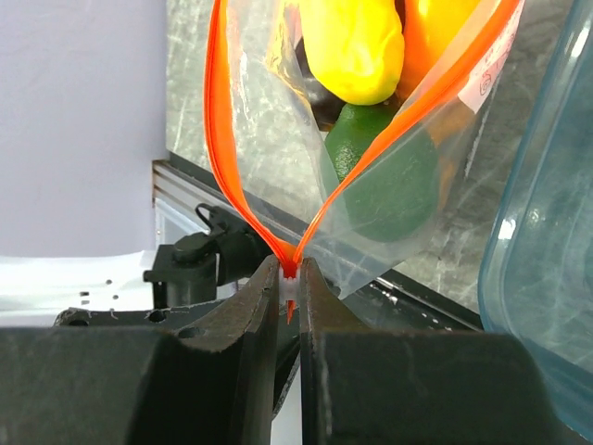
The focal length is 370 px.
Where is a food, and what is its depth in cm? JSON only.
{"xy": [353, 37], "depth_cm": 17.4}
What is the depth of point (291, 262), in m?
0.13
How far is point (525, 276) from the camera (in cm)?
27.8
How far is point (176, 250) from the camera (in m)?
0.40
